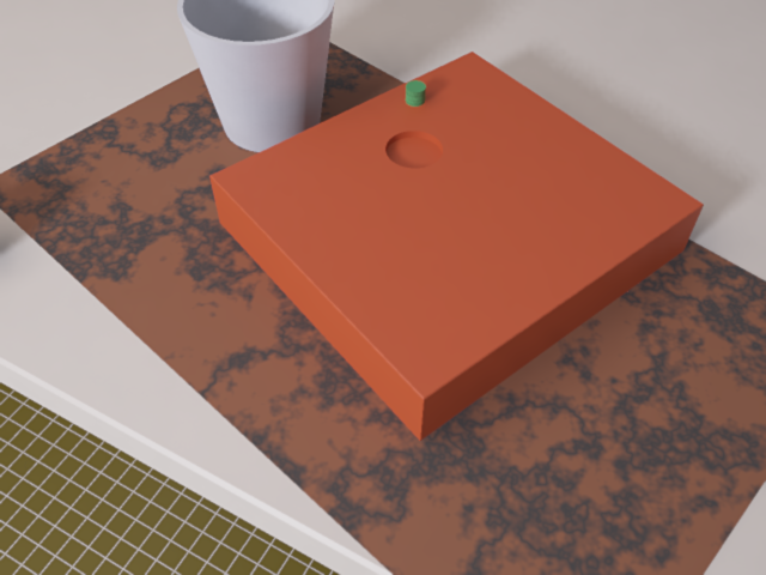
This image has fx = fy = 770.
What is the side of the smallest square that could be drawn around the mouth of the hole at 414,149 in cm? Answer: About 3.1 centimeters.
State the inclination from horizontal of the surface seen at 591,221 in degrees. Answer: About 0 deg.
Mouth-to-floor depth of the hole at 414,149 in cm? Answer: About 0.4 centimeters.
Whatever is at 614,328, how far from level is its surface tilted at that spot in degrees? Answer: About 0 deg.
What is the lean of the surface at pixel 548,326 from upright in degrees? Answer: About 0 deg.
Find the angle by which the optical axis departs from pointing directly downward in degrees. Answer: About 40 deg.
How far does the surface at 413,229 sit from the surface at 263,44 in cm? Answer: About 12.2 centimeters.
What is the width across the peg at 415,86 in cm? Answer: About 1.1 centimeters.
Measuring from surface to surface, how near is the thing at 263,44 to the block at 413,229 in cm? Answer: About 2.1 centimeters.
